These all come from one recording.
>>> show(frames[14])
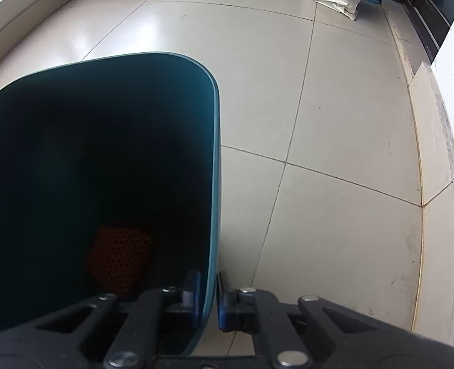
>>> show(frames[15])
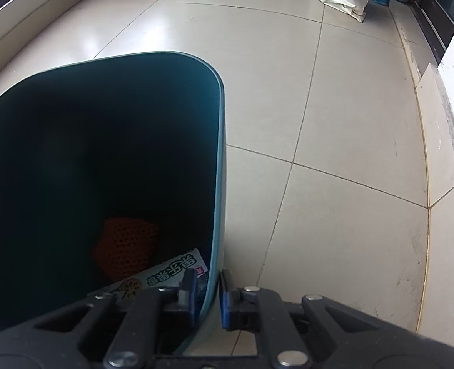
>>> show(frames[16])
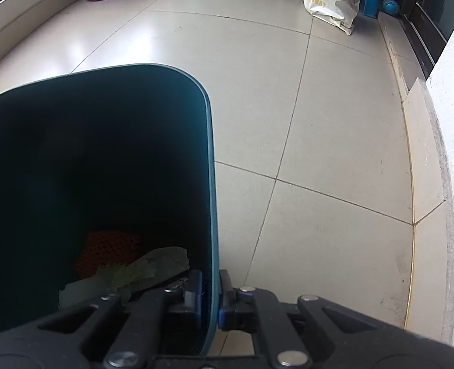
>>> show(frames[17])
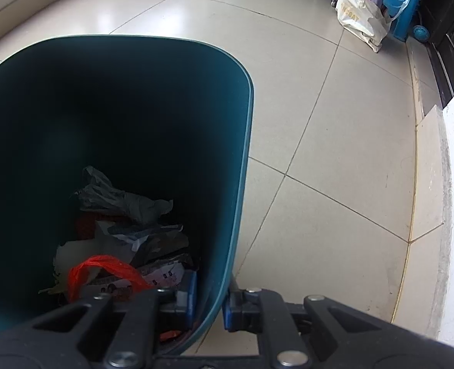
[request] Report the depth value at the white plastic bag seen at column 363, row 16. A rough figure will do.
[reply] around 31 in
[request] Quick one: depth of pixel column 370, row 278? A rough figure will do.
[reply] around 17 in
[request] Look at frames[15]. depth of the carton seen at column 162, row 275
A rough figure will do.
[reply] around 14 in
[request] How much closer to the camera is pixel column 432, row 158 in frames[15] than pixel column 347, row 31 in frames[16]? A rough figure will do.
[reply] 14 in
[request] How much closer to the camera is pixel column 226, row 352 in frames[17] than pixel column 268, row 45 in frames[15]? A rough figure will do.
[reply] 14 in
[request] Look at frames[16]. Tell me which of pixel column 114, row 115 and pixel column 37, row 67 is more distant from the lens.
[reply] pixel column 37, row 67
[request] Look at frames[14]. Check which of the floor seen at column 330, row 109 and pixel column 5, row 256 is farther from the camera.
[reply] the floor seen at column 330, row 109
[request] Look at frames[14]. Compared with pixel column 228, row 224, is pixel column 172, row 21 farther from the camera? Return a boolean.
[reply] true
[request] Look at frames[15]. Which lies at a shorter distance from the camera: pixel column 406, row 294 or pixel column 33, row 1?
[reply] pixel column 406, row 294
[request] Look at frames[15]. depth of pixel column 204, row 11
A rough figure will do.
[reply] around 32 in
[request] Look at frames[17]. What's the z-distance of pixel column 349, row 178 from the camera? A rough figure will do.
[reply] around 21 in
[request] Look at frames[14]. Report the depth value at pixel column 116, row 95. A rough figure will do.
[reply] around 8 in
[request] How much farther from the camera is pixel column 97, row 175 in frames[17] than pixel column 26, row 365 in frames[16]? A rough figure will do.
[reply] 12 in
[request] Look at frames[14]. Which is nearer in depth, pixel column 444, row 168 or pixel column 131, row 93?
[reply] pixel column 131, row 93
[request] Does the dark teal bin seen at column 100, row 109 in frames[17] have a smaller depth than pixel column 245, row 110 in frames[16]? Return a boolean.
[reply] true
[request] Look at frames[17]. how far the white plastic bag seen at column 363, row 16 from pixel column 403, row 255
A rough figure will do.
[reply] around 31 in
